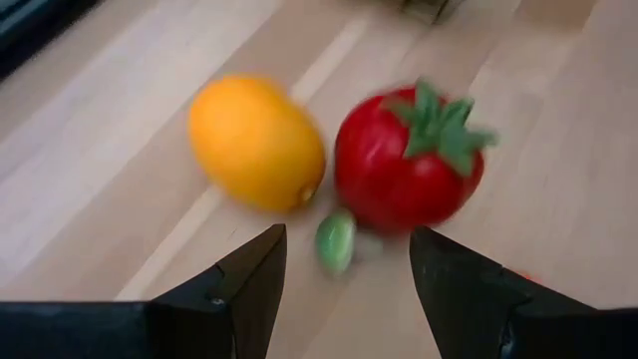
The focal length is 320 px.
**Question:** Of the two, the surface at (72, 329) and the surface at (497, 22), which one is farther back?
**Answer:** the surface at (497, 22)

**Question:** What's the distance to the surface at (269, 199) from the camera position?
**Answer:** 14.7cm

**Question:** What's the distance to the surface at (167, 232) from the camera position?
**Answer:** 16.9cm

